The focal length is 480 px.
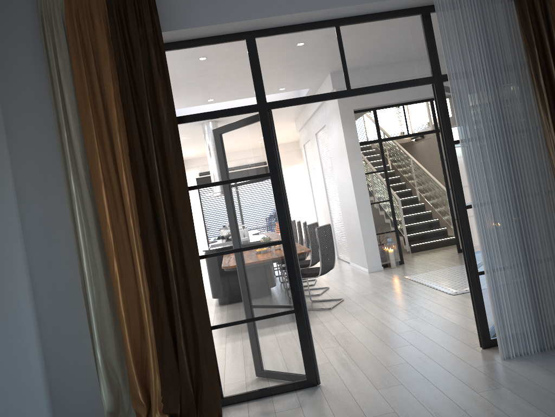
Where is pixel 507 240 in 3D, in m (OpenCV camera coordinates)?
(1.67, 0.32, 3.48)

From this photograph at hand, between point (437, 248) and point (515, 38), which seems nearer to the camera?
point (515, 38)

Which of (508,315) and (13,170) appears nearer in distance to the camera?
(13,170)

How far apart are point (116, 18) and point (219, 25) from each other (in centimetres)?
69

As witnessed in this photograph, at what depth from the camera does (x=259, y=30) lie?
3.62m

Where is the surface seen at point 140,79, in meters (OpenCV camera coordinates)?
(-0.91, -0.78, 3.19)

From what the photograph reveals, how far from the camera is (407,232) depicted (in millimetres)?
9775

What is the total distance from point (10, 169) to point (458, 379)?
3330 millimetres

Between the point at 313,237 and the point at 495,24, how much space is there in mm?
4058

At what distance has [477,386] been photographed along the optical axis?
10.2 feet

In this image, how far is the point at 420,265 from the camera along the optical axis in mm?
7765

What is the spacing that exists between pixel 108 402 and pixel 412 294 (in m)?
3.91

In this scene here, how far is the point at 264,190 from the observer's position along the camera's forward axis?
3600 mm

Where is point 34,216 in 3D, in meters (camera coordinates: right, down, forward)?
(-1.63, 0.14, 3.23)

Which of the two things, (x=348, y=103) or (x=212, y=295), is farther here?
(x=348, y=103)

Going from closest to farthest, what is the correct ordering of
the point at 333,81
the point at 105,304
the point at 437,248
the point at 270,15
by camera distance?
1. the point at 105,304
2. the point at 270,15
3. the point at 333,81
4. the point at 437,248

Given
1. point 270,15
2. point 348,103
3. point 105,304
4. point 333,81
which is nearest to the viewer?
point 105,304

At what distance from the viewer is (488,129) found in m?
3.51

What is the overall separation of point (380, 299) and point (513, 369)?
2677mm

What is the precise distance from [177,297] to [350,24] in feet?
7.86

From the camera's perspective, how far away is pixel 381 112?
323 inches

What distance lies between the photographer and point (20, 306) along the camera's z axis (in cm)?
300

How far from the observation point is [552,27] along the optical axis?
3.51m
